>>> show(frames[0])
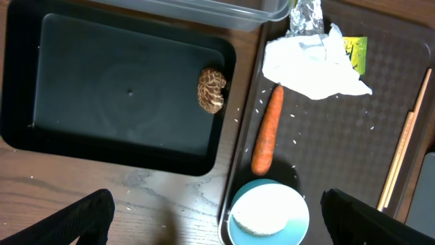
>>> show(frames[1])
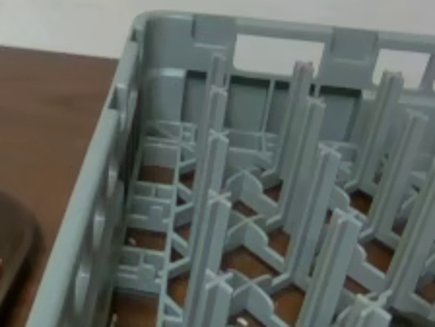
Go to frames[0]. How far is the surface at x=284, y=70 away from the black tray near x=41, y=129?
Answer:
14.0 inches
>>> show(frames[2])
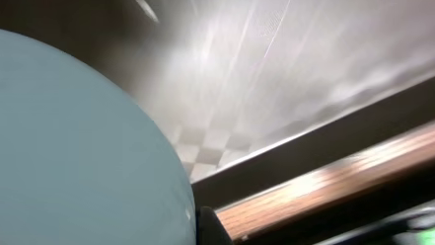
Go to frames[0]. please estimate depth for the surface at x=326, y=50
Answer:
11.4 inches
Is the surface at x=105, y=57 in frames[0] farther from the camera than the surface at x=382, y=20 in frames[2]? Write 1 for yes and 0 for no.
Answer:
1
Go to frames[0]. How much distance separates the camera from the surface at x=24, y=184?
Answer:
12.6 inches
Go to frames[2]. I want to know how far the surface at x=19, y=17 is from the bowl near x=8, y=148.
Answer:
3.3 inches
